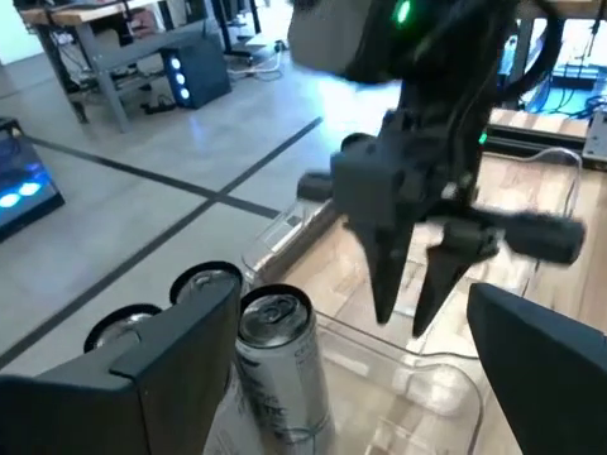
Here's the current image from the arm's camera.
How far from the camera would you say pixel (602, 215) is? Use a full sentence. As far as I can tell, pixel (602, 215) is 54 cm from the camera.
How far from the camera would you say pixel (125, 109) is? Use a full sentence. As far as I can tell, pixel (125, 109) is 367 cm from the camera.
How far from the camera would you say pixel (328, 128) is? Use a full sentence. As far as I can tell, pixel (328, 128) is 289 cm from the camera.
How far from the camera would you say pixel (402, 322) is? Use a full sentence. As far as I can tell, pixel (402, 322) is 45 cm from the camera.
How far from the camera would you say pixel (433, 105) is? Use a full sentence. As far as I can tell, pixel (433, 105) is 23 cm from the camera.
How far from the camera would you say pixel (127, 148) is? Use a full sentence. As far as I can tell, pixel (127, 148) is 304 cm from the camera.
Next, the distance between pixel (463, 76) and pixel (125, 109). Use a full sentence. Measured in 3D, the distance from pixel (463, 76) to pixel (125, 109) is 394 cm.
